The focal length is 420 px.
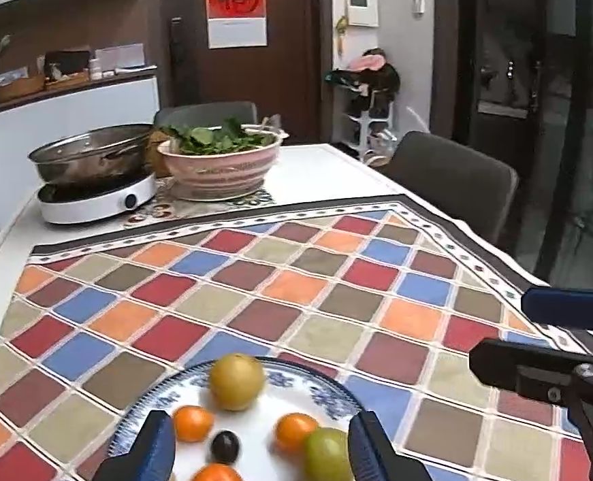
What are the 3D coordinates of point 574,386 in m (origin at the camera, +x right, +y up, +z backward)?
(0.081, -0.037, -0.095)

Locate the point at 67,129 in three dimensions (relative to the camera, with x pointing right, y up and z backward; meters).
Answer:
(-1.016, 0.548, -1.666)

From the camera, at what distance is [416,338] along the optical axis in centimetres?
44.2

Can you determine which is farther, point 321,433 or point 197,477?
point 321,433

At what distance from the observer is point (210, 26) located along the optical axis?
211.5 cm

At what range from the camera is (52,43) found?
168.4 centimetres

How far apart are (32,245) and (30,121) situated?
1.29 m

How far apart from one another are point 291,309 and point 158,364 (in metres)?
0.17

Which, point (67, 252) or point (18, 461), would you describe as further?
point (67, 252)

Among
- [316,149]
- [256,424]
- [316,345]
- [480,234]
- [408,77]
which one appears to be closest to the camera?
[256,424]

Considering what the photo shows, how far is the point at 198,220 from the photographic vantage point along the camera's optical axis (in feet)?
2.40

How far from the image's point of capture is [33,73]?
1702 millimetres

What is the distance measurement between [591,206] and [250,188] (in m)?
1.21

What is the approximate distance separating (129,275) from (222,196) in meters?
0.29

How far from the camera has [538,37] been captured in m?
1.32

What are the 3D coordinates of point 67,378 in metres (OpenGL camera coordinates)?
(-0.237, -0.136, -0.370)

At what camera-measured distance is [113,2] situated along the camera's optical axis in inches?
67.82

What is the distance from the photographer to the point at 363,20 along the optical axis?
2.18 metres

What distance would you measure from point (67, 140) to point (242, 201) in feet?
1.40

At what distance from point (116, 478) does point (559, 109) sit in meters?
1.73

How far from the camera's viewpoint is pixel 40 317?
0.47 metres

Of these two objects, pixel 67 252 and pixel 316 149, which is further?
pixel 316 149

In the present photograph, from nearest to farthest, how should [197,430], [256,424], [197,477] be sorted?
[197,477] < [197,430] < [256,424]
